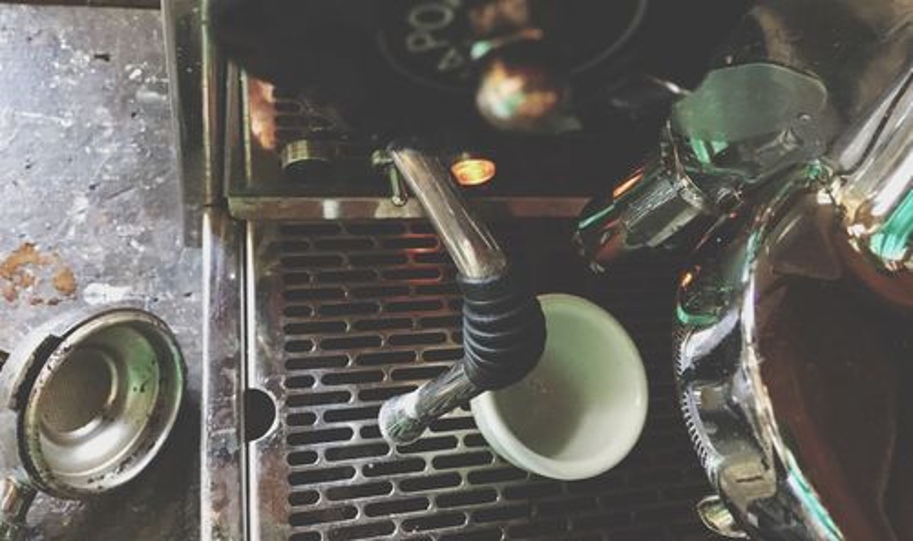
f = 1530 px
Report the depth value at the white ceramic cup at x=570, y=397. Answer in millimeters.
approximately 659 millimeters

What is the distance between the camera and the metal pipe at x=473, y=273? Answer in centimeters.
approximately 56.3 centimeters

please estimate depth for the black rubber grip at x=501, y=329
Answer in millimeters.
approximately 558 millimeters

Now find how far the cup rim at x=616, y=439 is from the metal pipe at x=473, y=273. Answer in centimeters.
approximately 12.1 centimeters

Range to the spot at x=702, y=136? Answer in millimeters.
approximately 592 millimeters

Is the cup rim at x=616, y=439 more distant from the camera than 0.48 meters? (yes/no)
yes

